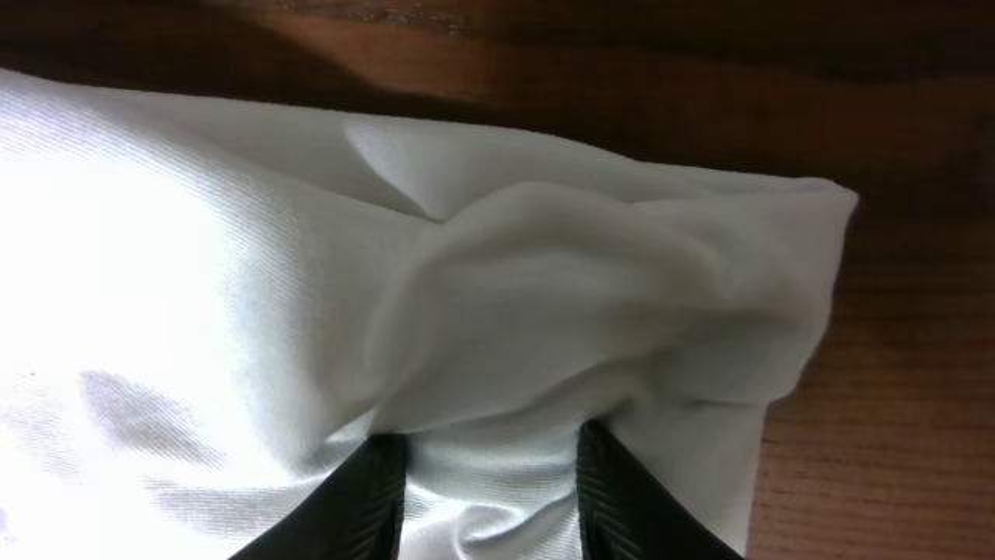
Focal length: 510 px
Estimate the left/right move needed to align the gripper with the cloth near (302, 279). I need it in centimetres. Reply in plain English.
The lateral move that lines the hand up with the cloth near (302, 279) is 3.3 centimetres to the left.
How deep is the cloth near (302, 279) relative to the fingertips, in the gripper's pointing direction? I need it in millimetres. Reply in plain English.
Projected onto the approach axis, the distance from the fingertips to the cloth near (302, 279) comes to 7 millimetres.
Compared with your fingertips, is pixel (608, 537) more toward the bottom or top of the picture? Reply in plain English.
Pixel (608, 537) is nearer the bottom of the picture than the fingertips.
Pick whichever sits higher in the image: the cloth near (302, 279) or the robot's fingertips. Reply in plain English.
The cloth near (302, 279) is higher in the image.
